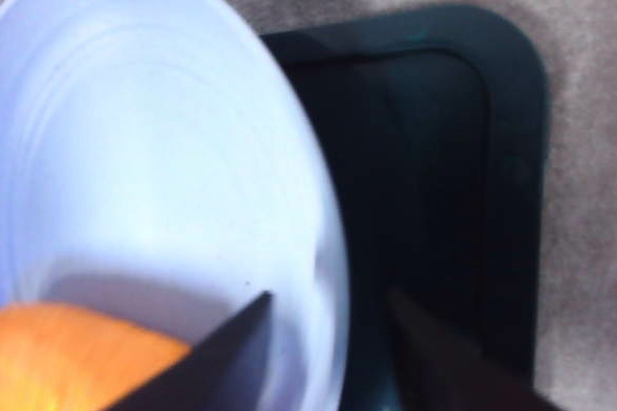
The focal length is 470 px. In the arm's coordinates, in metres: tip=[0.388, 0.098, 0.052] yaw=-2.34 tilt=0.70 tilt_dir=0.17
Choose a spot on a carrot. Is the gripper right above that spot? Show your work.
Carrot: at (63, 360)
Going straight down, the gripper lands at: (344, 300)
Error right in the picture ≈ -0.087 m
Error up in the picture ≈ -0.025 m
Picture right, in the arm's axes = (cos(yaw), sin(yaw)) = (cos(-2.34), sin(-2.34)) = (-0.696, -0.718)
Picture up, in the arm's axes = (-sin(yaw), cos(yaw)) = (0.718, -0.696)
Move = error right × picture right + error up × picture up = -0.087 × (-0.696, -0.718) + (-0.025) × (0.718, -0.696) = (0.043, 0.080) m
Goal = tip + move = (0.388, 0.098) + (0.043, 0.080) = (0.431, 0.178) m
Distance to move = √(0.043² + 0.080²) = 0.091 m
Lined up (within 0.02 m)? 0.091 ≥ 0.02, so no
